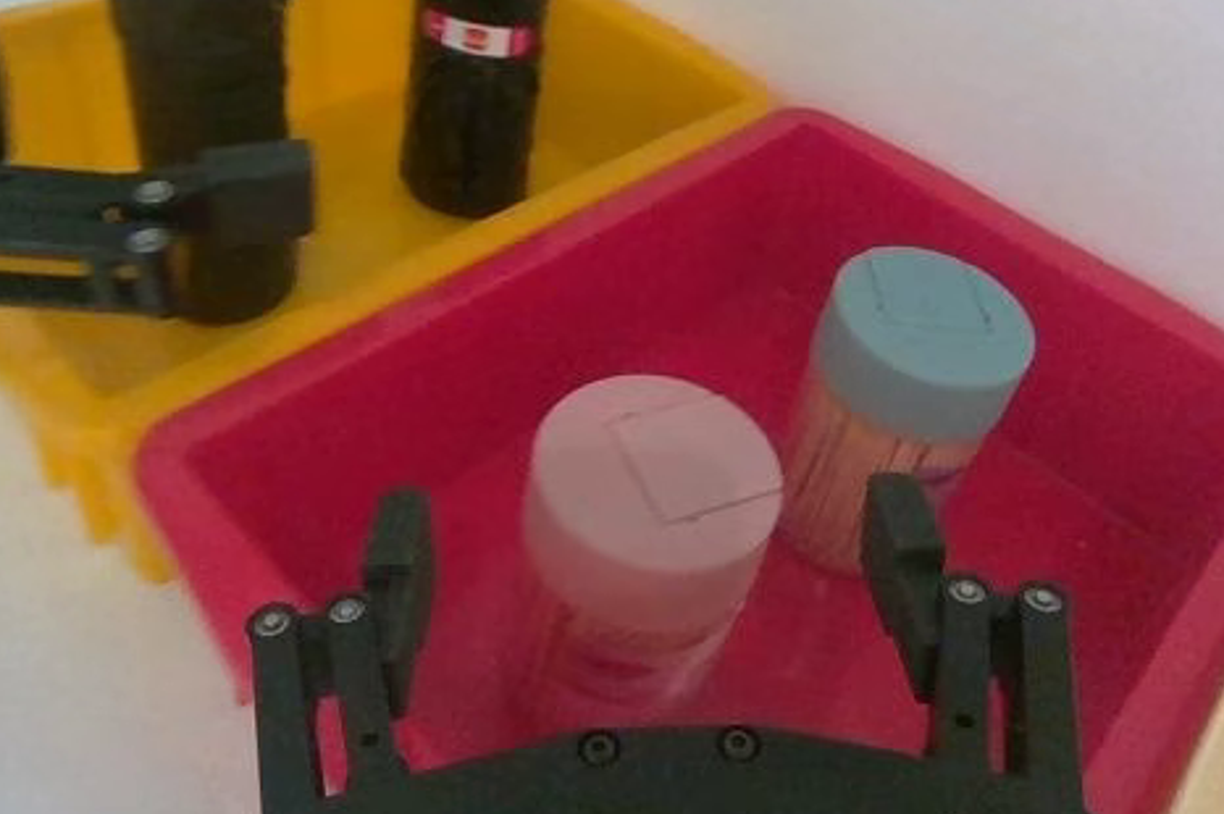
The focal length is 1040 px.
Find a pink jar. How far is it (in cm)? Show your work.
Position in the image: (644, 460)
Opposite edges: (526, 550), (762, 553)
Span in the image = √((762 - 526)² + (553 - 550)²) = 236 px
Real span ≈ 4.5 cm
Depth = focal length · real span / span in the image = 1040 · 4.5 / 236 = 19.8 cm
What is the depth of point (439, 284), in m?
0.250
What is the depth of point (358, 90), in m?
0.415
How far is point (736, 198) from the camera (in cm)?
32.3
